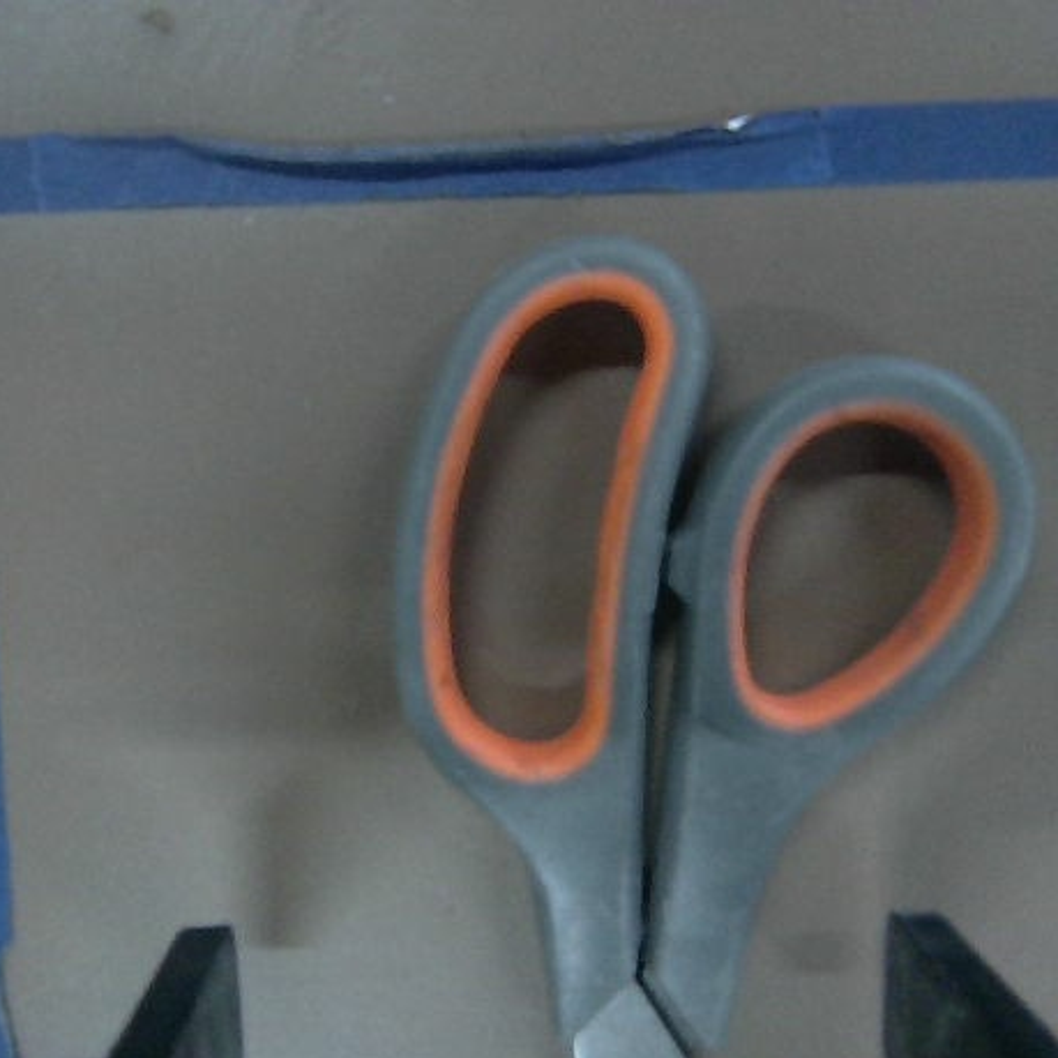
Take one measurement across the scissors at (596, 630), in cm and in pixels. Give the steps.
True span ~ 6.6 cm
Edge pixels: (403, 508), (830, 779)
Span in the image = sqrt((830 - 403)**2 + (779 - 508)**2) = 506 px
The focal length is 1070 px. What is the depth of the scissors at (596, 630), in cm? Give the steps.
Depth = focal length * true span / span in the image = 1070 * 6.6 / 506 = 14.0 cm
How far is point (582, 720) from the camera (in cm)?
14.1
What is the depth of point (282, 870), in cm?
15.1
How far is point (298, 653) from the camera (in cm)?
14.7
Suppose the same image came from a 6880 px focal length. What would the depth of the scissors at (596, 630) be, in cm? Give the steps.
Depth = focal length * true span / span in the image = 6880 * 6.6 / 506 = 89.7 cm
